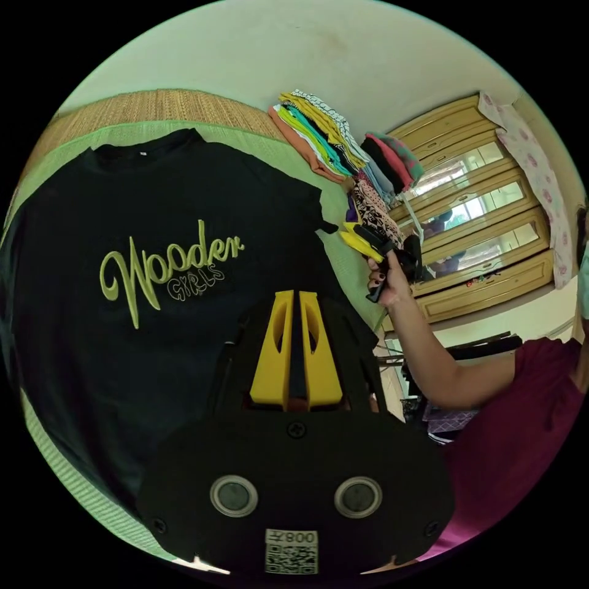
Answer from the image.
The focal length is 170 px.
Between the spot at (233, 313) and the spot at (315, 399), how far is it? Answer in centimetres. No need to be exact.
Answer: 22 cm.
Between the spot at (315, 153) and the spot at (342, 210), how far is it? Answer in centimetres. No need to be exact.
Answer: 30 cm.
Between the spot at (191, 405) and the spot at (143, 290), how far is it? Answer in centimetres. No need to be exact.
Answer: 16 cm.
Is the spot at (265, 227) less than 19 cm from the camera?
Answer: Nope.
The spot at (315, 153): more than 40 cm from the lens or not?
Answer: Yep.
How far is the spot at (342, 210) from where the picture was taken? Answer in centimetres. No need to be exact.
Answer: 76 cm.
